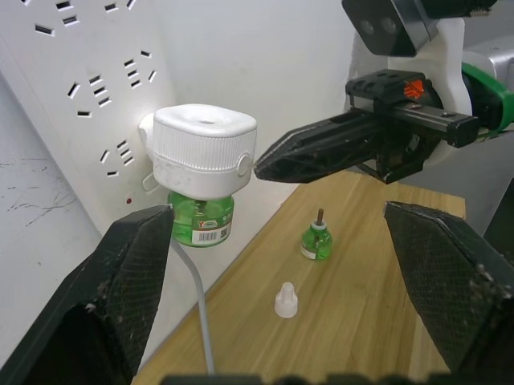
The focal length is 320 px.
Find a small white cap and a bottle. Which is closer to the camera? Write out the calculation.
Small white cap: at (286, 300), depth ≈ 36.0 cm
Bottle: at (202, 224), depth ≈ 18.6 cm
Compare the depths: 18.6 < 36.0
Closer: bottle
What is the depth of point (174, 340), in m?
0.348
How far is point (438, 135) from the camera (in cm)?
14.4
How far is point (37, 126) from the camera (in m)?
0.153
